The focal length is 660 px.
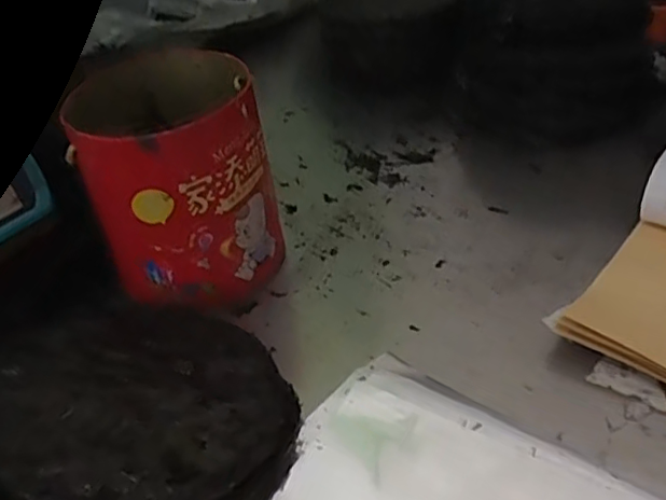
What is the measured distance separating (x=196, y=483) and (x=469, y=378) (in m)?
0.22

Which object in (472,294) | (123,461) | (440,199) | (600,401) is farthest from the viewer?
(440,199)

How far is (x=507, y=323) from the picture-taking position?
553mm

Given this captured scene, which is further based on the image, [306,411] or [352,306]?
[352,306]

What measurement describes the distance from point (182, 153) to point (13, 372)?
0.20m

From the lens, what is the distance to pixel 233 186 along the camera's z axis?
55.1cm

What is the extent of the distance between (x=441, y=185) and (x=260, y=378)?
33.0cm

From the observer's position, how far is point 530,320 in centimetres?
55.7

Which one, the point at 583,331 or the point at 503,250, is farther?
the point at 503,250

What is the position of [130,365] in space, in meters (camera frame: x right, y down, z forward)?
(-0.148, 0.085, 0.482)

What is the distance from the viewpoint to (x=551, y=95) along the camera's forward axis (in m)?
0.73

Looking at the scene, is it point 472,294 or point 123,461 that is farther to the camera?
point 472,294

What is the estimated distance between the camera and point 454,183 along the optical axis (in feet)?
2.43

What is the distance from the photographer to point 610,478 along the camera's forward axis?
0.42m

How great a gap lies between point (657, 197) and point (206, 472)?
1.527 ft

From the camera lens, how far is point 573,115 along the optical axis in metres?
0.73

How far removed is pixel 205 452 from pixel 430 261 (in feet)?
0.96

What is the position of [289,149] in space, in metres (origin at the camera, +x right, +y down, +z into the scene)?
(-0.054, -0.126, 0.822)

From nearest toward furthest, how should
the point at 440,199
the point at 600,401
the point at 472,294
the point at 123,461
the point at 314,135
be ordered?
1. the point at 123,461
2. the point at 600,401
3. the point at 472,294
4. the point at 440,199
5. the point at 314,135

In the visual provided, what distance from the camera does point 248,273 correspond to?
0.60 meters

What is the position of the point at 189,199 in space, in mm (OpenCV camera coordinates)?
(-116, -40, 531)

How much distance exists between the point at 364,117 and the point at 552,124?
24.5 centimetres

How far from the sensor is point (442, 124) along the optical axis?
82.6 centimetres
